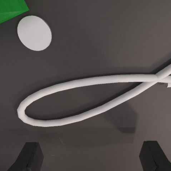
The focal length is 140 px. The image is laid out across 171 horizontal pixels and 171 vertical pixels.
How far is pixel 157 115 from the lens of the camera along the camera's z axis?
122 mm

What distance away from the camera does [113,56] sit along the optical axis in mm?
94

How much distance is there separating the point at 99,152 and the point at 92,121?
0.05m

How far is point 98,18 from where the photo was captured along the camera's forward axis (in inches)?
3.24

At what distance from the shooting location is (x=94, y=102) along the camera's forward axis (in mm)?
115

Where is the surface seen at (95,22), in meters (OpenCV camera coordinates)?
(0.006, -0.039, 0.083)

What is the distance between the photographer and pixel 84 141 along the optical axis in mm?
141

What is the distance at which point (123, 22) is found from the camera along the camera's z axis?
0.08 meters

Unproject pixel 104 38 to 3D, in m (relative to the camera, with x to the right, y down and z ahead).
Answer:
(0.012, -0.031, 0.088)

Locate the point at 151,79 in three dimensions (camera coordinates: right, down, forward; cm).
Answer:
(4.7, -0.4, 9.6)

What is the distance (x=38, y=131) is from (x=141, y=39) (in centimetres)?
12.1

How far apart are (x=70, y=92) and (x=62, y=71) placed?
0.73 inches

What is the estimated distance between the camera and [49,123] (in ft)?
0.40

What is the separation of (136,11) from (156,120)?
95 millimetres

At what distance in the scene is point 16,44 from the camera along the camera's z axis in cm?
9.1

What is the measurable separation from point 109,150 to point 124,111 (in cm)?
5.7

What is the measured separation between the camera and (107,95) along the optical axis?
0.11 meters

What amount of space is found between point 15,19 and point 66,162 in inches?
6.04
